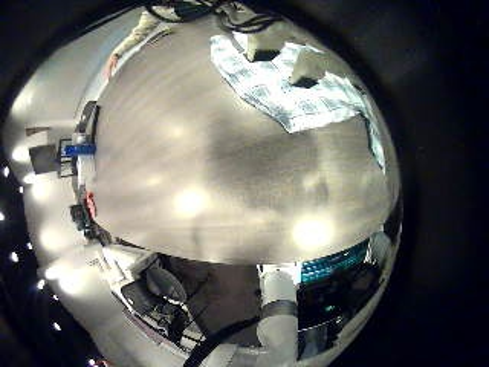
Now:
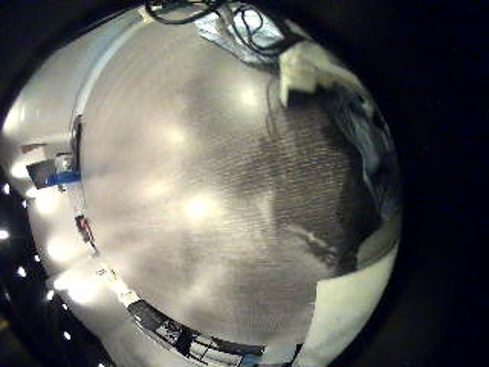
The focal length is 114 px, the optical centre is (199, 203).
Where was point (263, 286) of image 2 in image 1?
[245, 167]
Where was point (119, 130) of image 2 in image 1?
[166, 106]
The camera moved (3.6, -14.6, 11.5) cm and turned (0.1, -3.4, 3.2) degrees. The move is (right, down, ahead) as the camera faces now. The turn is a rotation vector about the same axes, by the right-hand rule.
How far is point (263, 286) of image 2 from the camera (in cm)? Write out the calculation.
In image 1: (245, 167)
Lens distortion: too large to triangulate
Estimated depth ≈ 7.9 cm
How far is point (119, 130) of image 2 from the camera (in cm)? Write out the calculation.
In image 1: (166, 106)
Lens distortion: too large to triangulate
Estimated depth ≈ 13.7 cm
